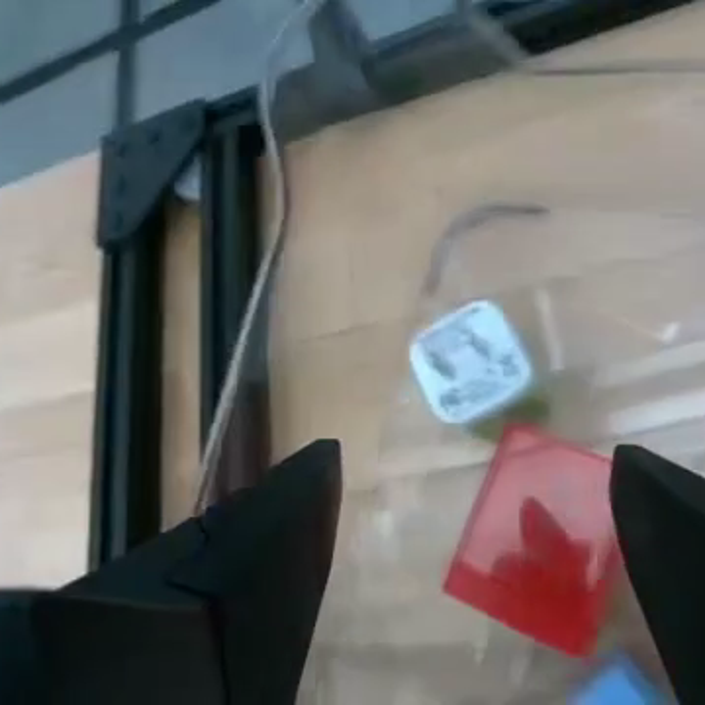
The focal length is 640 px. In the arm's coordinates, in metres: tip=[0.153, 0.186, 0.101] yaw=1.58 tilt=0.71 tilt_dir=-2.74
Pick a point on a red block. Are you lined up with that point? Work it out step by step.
Red block: pixel (539, 543)
Where the gripper would land if lowered straight down: (541, 504)
Gap right in the image: about -0.001 m
Gap up in the image: about -0.011 m
Image right, in the arm's axes = (cos(yaw), sin(yaw)) = (cos(1.58), sin(1.58)) = (-0.009, 1.000)
Image up, in the arm's axes = (-sin(yaw), cos(yaw)) = (-1.000, -0.009)
Move = gap right * image right + gap up * image up = -0.001 * (-0.009, 1.000) + (-0.011) * (-1.000, -0.009) = (0.011, -0.001) m
New position = tip + move = (0.153, 0.186) + (0.011, -0.001) = (0.164, 0.185) m
Length of the move = sqrt(0.011^2 + (-0.001)^2) = 0.011 m
Lined up (within 0.02 m)? 0.011 < 0.02, so yes
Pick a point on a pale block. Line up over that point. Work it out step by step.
Pale block: pixel (467, 367)
Where the gripper would land if lowered straight down: (541, 504)
Gap right in the image: about -0.018 m
Gap up in the image: about 0.040 m
Image right, in the arm's axes = (cos(yaw), sin(yaw)) = (cos(1.58), sin(1.58)) = (-0.009, 1.000)
Image up, in the arm's axes = (-sin(yaw), cos(yaw)) = (-1.000, -0.009)
Move = gap right * image right + gap up * image up = -0.018 * (-0.009, 1.000) + 0.040 * (-1.000, -0.009) = (-0.040, -0.018) m
New position = tip + move = (0.153, 0.186) + (-0.040, -0.018) = (0.113, 0.168) m
Length of the move = sqrt((-0.040)^2 + (-0.018)^2) = 0.044 m
Lined up before the move (within 0.02 m)? 0.044 >= 0.02, so no
